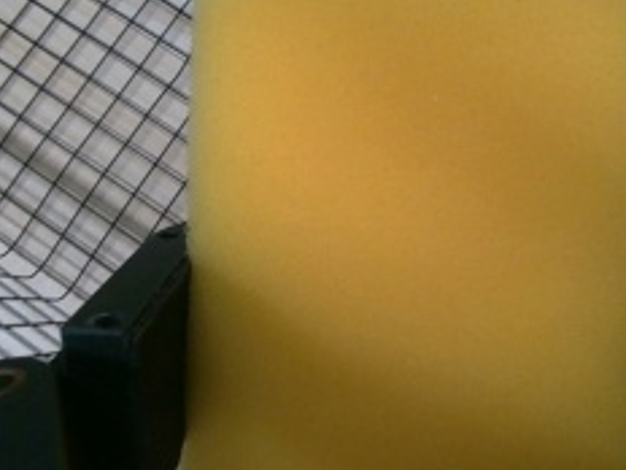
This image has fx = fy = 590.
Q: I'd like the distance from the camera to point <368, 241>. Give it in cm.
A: Estimated at 7.6 centimeters.
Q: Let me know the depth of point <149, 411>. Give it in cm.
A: Around 7.1 centimeters.
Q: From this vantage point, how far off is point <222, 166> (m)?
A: Roughly 0.078 meters from the viewpoint.
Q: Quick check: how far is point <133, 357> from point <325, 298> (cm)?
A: Somewhere around 2.4 centimeters.
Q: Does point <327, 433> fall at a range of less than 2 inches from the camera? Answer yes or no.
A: no
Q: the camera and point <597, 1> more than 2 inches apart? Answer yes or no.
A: yes
